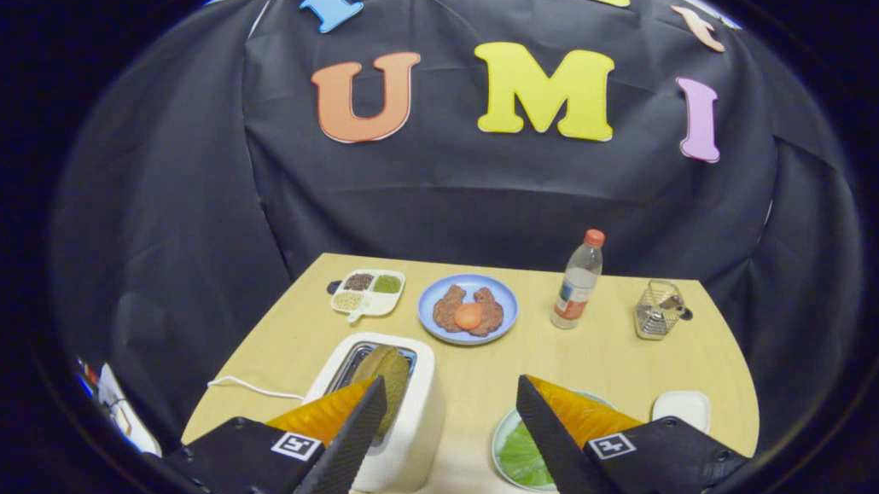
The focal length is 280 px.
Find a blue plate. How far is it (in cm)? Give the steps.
Pixel: (471, 281)
Edges: (418, 309), (517, 309)
Span in the image = 517 − 418 = 99 px
Real span ≈ 20.3 cm
Distance = focal length × real span / span in the image = 280 × 20.3 / 99 = 57.4 cm
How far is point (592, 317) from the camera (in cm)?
53.5
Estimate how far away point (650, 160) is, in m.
0.551
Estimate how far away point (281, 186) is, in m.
0.719
